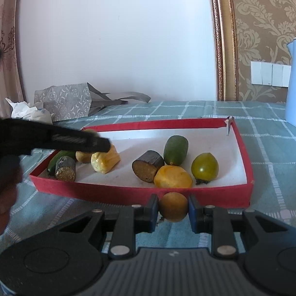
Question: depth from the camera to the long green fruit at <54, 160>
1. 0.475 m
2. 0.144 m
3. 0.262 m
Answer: 3.

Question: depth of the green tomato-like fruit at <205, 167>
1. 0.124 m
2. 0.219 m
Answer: 2.

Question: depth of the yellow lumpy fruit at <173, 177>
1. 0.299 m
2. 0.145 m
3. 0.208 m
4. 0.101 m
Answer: 3.

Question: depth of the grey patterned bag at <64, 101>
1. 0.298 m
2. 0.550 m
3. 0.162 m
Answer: 2.

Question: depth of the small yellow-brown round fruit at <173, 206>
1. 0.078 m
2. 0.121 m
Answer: 2.

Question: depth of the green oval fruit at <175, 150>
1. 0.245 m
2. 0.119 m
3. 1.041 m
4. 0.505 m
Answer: 1.

